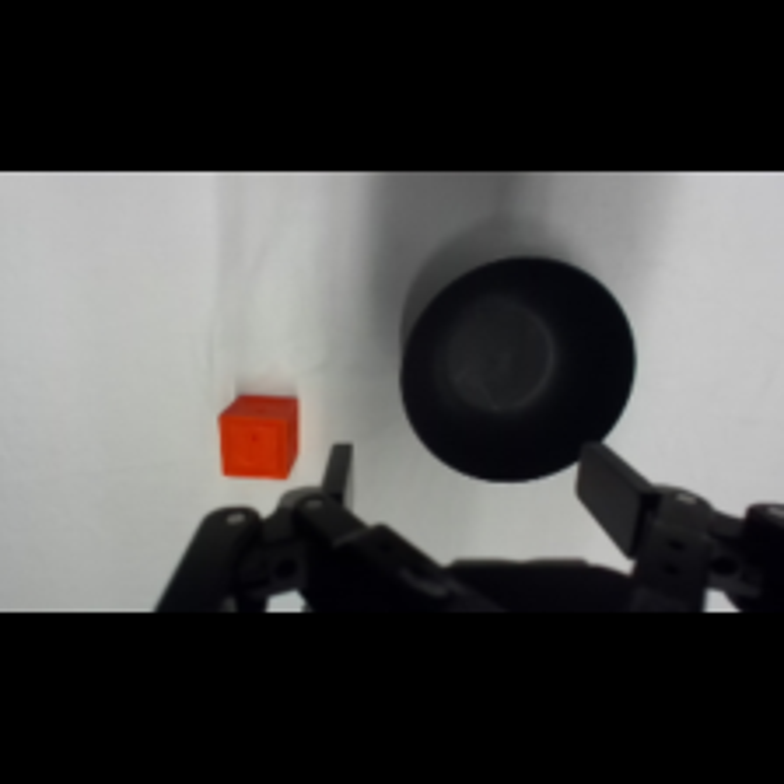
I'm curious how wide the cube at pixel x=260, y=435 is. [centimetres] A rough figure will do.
6 centimetres
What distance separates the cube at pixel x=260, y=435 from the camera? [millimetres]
345 millimetres
